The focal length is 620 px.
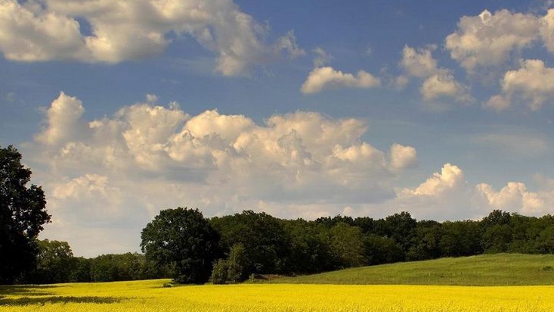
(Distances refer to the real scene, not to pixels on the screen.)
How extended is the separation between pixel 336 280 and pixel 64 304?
35520 millimetres

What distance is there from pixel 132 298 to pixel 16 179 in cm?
1168

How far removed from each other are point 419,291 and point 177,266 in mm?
40489

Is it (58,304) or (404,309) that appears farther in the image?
(58,304)

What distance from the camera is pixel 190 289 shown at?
54772 mm

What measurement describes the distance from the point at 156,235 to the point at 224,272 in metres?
10.1

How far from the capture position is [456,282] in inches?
2361

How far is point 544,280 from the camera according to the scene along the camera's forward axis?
6228 centimetres

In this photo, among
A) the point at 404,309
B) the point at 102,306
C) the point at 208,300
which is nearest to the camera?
the point at 404,309

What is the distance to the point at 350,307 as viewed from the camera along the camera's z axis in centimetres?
2755

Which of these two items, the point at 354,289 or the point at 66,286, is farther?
the point at 66,286

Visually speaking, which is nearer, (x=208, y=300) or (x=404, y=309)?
(x=404, y=309)

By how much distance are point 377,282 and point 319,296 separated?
27.0 m

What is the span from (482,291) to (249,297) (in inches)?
627

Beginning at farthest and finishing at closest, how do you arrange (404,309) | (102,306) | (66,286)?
(66,286), (102,306), (404,309)

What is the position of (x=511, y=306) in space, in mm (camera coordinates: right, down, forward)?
(10355, 6658, 26496)

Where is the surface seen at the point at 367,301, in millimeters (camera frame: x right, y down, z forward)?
(4663, 7467, 31455)

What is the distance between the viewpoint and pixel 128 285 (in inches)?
2815

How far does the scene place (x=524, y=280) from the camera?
200 ft

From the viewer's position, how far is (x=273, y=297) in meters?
38.0

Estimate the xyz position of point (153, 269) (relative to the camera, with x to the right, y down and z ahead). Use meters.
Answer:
(-14.89, 13.97, 78.13)

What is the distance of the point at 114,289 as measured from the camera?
62.9 m

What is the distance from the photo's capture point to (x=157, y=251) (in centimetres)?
7583
